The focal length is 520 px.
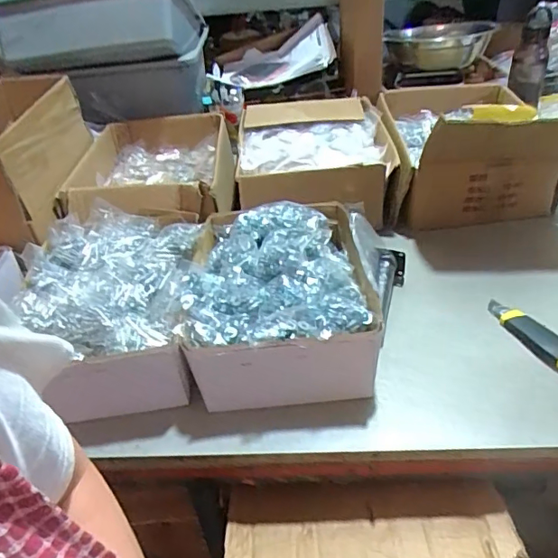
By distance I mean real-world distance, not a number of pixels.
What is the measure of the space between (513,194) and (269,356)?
0.50m

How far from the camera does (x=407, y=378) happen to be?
63.3 centimetres

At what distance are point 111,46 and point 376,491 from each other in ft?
3.18

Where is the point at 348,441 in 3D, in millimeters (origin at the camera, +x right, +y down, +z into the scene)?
(78, 181, 571)

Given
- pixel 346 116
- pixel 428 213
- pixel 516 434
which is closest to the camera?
pixel 516 434

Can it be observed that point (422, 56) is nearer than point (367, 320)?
No

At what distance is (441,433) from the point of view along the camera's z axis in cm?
56.8

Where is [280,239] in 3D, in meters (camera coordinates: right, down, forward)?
(0.002, -0.052, 0.688)

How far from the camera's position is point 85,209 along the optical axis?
76.3 cm

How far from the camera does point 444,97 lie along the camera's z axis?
1.03 metres

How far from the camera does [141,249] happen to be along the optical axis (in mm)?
718

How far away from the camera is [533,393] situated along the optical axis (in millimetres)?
593

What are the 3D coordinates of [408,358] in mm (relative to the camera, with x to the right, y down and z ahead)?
(165, 102, 656)

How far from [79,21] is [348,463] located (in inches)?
39.65

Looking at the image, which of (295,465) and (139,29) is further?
(139,29)

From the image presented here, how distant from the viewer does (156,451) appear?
0.58 metres

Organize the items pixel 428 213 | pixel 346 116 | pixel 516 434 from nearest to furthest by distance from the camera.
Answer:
pixel 516 434
pixel 428 213
pixel 346 116

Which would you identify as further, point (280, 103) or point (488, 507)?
point (280, 103)

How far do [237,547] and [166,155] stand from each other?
0.75 metres

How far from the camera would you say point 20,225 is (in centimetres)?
76.5

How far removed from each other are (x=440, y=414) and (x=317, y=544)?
0.20 metres

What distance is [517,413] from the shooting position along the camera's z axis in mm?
575

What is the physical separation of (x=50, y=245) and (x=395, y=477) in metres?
0.56
